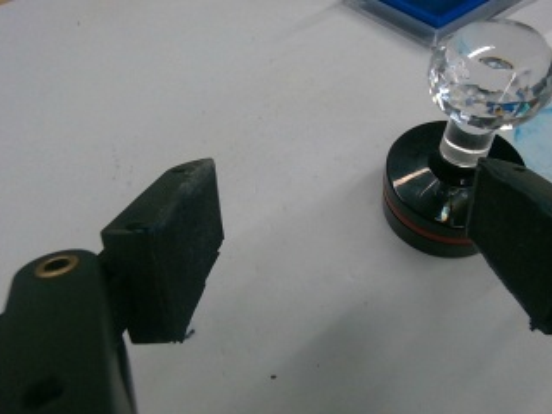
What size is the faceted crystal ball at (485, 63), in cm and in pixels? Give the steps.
Real span ≈ 3.1 cm
Endpoints: (464, 27), (520, 121)
Span in pixels = √((520 - 464)² + (121 - 27)²) = 109 px
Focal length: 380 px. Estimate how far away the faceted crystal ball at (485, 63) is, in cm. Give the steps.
Depth = focal length · real span / span in pixels = 380 · 3.1 / 109 = 10.8 cm
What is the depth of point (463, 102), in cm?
10.5
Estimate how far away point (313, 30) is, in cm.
24.9
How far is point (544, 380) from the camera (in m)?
0.119
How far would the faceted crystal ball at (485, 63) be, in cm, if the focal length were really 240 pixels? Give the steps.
Depth = focal length · real span / span in pixels = 240 · 3.1 / 109 = 6.8 cm
